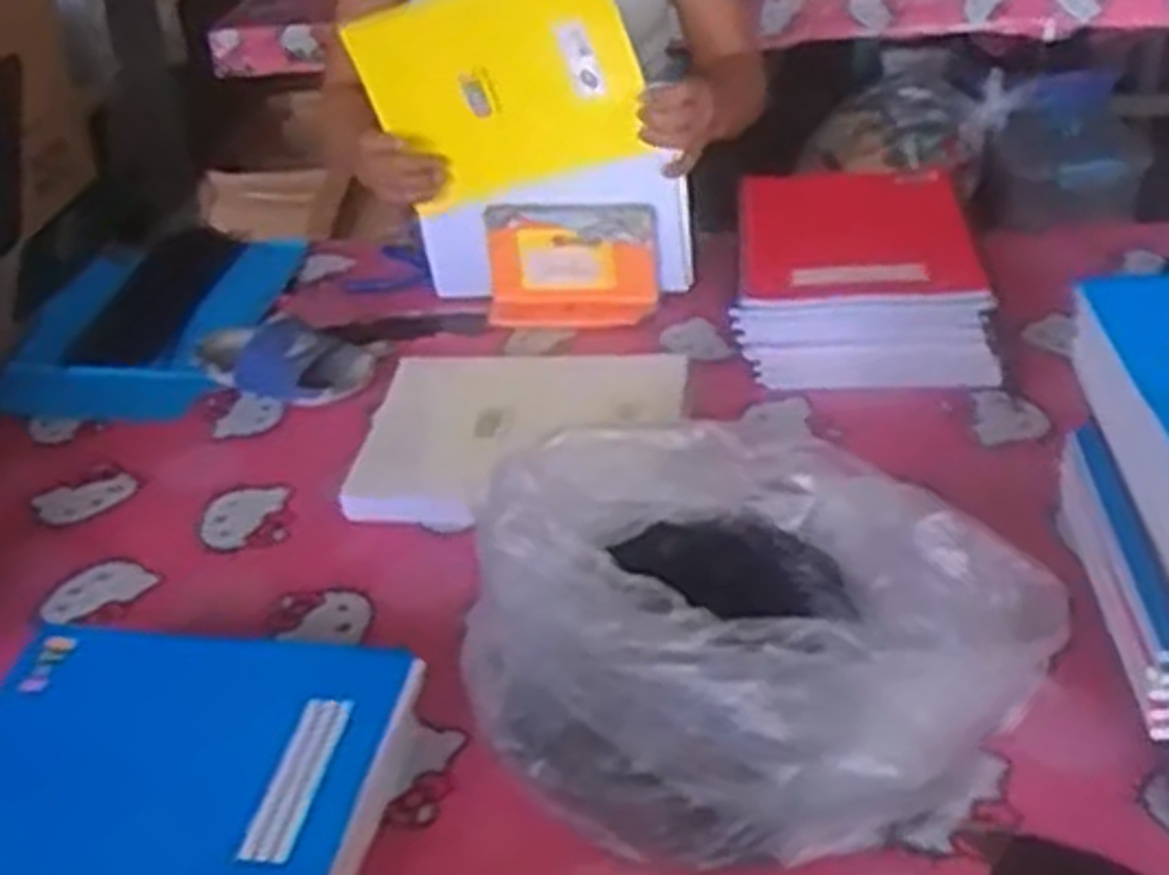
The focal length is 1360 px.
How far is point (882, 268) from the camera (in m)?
1.20
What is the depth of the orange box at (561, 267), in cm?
131.1
